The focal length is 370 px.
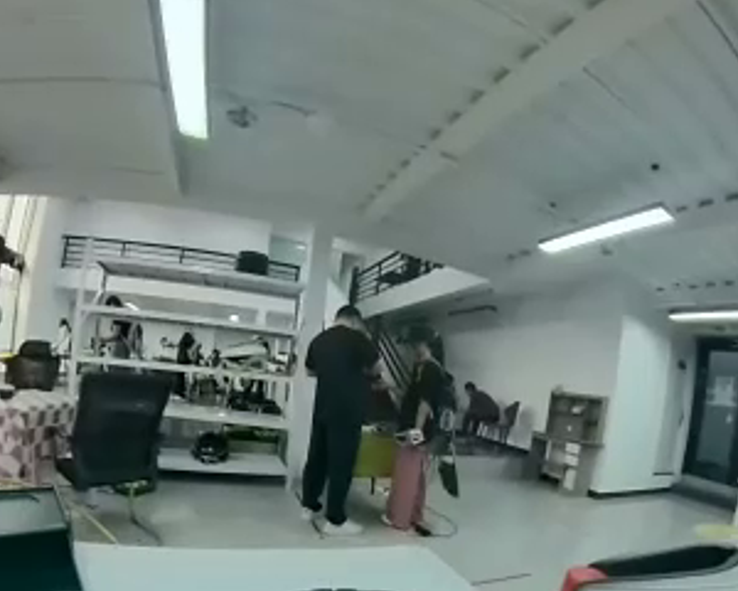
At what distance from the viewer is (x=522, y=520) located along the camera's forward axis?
2.884 m

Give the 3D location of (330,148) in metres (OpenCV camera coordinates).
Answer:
(-0.300, -1.227, 3.176)

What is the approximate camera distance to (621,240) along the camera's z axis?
3.757m

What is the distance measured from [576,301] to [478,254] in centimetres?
165.8

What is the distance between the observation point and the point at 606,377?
4.465 meters

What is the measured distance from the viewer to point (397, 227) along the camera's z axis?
14.552 ft

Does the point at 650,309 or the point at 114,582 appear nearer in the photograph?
the point at 114,582

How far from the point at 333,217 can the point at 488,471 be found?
367.9 centimetres

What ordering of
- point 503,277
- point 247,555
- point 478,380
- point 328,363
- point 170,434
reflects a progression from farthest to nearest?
point 478,380
point 503,277
point 170,434
point 328,363
point 247,555

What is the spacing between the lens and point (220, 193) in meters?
3.792

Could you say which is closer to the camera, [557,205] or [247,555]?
[247,555]

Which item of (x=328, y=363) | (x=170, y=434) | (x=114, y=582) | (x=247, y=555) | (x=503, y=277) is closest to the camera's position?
(x=114, y=582)

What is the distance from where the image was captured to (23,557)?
0.822 ft

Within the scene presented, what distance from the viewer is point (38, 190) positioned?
3.143m

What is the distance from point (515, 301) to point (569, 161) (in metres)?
3.465

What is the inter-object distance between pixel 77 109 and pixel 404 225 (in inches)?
132.53

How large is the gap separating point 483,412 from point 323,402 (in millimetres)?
3905

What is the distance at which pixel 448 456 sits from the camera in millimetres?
2440

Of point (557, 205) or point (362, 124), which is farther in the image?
point (557, 205)

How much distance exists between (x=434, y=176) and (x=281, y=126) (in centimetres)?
122.9

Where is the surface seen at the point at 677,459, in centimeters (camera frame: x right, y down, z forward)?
(536.4, 236.3, 496.5)

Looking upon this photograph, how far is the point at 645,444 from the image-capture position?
14.916ft

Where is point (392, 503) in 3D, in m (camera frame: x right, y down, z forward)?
(0.194, 1.512, 2.440)
